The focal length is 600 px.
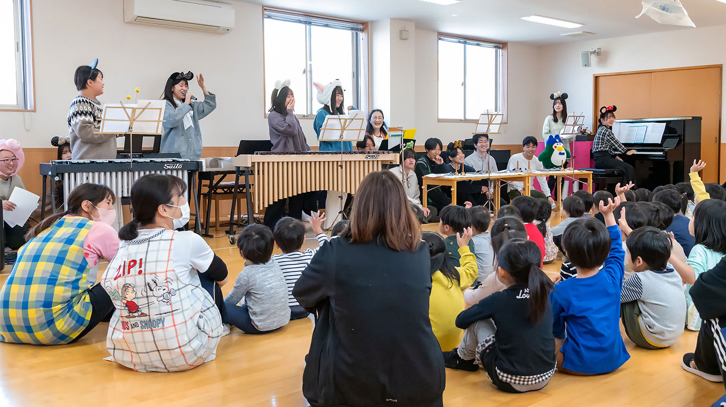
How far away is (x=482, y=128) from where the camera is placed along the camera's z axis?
28.5 feet

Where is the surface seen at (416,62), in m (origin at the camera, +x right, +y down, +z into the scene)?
(0.91, -2.39, 10.09)

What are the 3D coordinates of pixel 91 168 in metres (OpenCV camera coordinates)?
(-2.25, -0.29, 4.94)

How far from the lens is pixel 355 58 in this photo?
9602mm

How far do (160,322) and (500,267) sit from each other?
1434 mm

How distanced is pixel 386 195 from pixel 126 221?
16.9ft

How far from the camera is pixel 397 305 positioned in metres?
1.93

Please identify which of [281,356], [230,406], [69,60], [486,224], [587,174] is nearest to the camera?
[230,406]

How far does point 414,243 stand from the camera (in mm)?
1957

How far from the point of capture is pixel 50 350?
298 centimetres

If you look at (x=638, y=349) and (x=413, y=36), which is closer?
(x=638, y=349)

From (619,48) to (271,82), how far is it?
6.74 m

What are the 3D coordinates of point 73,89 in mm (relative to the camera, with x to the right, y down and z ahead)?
(-3342, -1320, 6895)

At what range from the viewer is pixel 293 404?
234 centimetres

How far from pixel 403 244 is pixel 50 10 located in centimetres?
646

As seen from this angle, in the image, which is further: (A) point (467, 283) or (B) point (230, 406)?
(A) point (467, 283)

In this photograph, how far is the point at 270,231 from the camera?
3.22 metres

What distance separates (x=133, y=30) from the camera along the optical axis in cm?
729

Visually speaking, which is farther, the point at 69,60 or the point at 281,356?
the point at 69,60

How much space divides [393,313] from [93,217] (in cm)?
195

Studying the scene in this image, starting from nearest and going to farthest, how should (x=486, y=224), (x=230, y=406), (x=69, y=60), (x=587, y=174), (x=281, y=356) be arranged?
(x=230, y=406), (x=281, y=356), (x=486, y=224), (x=69, y=60), (x=587, y=174)

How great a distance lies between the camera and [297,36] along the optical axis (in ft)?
29.0

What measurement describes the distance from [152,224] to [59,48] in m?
5.25
